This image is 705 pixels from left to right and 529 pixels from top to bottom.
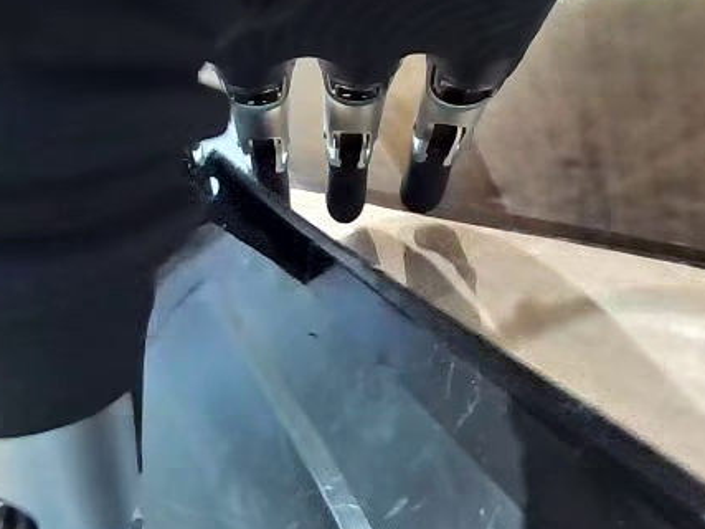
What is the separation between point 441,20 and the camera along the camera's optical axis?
8.3cm

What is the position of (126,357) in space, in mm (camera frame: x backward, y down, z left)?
(-64, 12, 29)

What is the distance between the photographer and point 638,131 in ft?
0.473

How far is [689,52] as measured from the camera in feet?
0.406

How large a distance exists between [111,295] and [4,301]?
0.036 feet

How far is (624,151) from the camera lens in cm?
15.0

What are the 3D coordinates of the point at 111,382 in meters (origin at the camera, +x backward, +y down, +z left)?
(-0.064, 0.015, 0.031)

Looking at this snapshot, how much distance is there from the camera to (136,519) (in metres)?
0.077

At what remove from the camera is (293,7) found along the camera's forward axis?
0.068 m

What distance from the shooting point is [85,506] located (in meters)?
0.068

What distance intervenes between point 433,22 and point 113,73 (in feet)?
0.172

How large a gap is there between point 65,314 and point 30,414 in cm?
1.4

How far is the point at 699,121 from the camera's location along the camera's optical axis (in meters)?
0.133

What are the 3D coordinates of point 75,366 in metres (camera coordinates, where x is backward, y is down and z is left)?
(-0.058, 0.012, 0.032)

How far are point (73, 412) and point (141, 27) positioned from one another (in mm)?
44

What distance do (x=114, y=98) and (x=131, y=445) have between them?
0.157 feet

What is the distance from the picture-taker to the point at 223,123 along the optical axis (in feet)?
0.215
